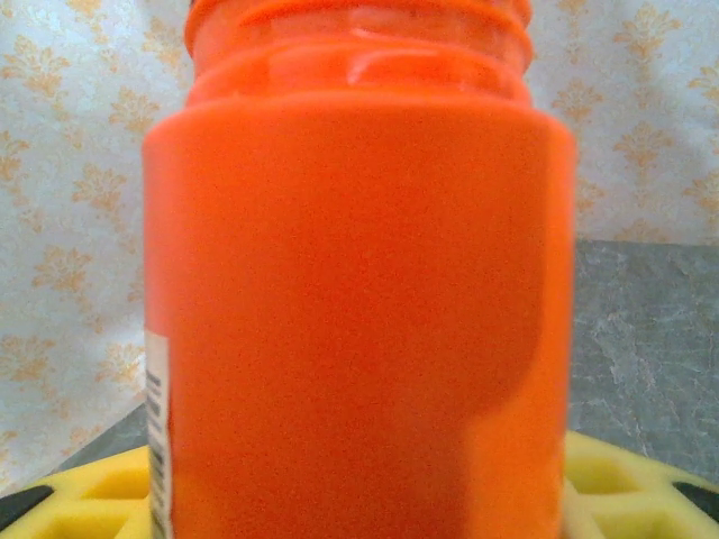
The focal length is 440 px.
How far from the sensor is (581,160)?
22.46 inches

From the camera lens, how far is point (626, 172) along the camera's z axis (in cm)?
54.6

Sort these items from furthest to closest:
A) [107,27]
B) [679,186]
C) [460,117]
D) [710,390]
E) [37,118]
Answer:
[679,186] → [107,27] → [37,118] → [710,390] → [460,117]

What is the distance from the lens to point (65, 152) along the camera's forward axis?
0.453 m

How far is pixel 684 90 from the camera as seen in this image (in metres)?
0.474

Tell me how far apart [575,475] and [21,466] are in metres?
0.552

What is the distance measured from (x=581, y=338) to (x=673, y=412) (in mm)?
100

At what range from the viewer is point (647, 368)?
1.136 ft

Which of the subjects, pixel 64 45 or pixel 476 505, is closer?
pixel 476 505

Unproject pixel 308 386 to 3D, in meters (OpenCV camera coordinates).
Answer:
(-0.005, 0.012, 0.045)

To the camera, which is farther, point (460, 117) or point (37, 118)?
point (37, 118)

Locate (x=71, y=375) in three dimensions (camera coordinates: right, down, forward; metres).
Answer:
(-0.304, 0.113, 0.470)

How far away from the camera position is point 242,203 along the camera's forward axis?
0.045 meters

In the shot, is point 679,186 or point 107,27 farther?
point 679,186

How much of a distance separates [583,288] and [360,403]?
483 mm

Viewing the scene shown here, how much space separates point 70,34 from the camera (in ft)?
1.473

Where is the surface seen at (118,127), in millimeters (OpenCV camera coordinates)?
(-263, -160, 489)

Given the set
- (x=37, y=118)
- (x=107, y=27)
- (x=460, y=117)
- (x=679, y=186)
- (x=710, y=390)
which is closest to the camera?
(x=460, y=117)

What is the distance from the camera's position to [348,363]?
0.045 m

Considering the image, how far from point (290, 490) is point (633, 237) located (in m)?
0.652

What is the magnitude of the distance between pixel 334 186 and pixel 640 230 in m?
0.645

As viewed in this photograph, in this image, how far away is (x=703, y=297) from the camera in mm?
402
